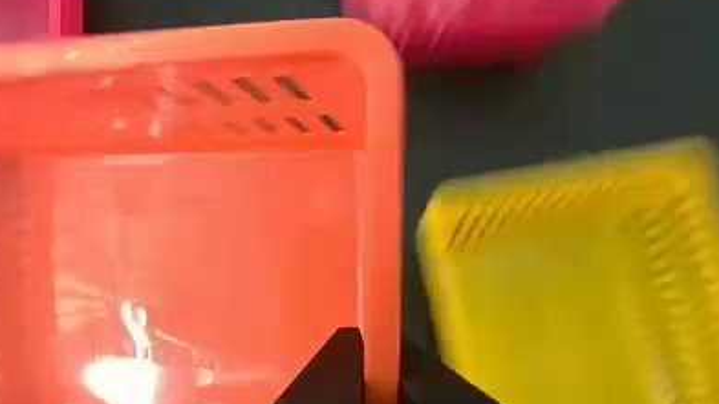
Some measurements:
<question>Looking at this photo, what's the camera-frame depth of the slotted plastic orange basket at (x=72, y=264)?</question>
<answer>Approx. 16.4 cm.</answer>
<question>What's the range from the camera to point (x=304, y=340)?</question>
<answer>Approx. 15.2 cm.</answer>
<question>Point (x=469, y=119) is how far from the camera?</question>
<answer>Approx. 31.2 cm.</answer>
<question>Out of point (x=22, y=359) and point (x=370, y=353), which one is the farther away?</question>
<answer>Point (x=22, y=359).</answer>
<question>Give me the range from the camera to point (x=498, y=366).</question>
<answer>Approx. 28.4 cm.</answer>
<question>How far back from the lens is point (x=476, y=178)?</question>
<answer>Approx. 30.6 cm.</answer>
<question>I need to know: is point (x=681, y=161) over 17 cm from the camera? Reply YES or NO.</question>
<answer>YES.</answer>
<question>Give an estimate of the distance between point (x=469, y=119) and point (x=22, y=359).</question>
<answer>Approx. 23.1 cm.</answer>
